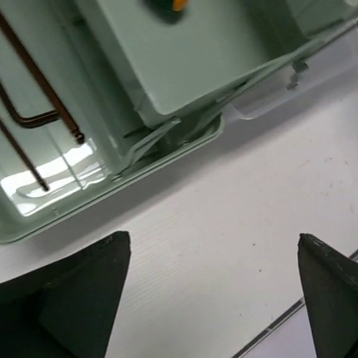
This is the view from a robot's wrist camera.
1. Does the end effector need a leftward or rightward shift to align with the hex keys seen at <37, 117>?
Pretty sure it's left.
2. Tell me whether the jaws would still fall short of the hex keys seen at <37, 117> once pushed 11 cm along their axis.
Yep.
